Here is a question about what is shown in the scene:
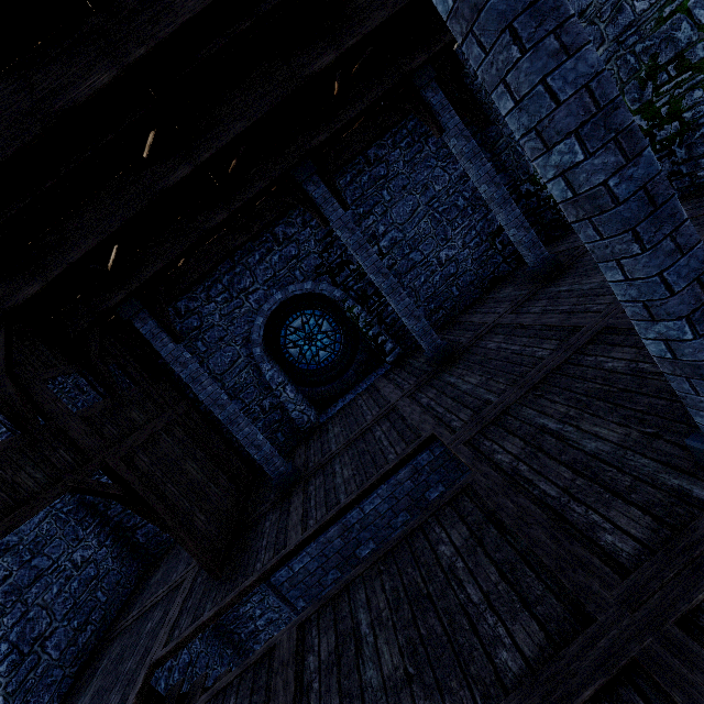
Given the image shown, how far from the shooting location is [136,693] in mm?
5336

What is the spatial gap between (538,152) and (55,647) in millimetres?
11677

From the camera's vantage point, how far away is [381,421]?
789 cm

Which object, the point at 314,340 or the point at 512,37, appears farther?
the point at 314,340

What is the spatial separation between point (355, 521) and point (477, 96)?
11.3 m

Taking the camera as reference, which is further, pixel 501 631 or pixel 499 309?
pixel 499 309

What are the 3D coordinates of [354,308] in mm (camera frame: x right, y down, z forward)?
(82, -1288, 10438)

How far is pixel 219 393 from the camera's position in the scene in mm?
7824

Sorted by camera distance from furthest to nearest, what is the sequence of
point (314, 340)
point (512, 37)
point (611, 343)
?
1. point (314, 340)
2. point (611, 343)
3. point (512, 37)

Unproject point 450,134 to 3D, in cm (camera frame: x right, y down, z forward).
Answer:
(219, -483, 782)

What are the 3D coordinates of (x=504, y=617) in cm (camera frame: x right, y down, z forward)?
(121, 211, 279)

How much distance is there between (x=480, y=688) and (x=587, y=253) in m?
8.47

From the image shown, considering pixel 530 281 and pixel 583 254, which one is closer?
pixel 583 254

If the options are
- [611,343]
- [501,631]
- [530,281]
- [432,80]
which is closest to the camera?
[501,631]

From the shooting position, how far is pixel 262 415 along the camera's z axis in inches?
421

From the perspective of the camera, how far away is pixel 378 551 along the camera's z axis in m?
4.35

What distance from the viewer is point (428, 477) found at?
5.90 m

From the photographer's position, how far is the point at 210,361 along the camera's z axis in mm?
10359

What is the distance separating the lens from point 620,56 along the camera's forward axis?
655cm

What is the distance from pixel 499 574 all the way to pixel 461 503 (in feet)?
3.43

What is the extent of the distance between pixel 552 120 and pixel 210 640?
14314 mm

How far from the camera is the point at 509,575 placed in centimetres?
304

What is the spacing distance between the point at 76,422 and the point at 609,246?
24.9ft
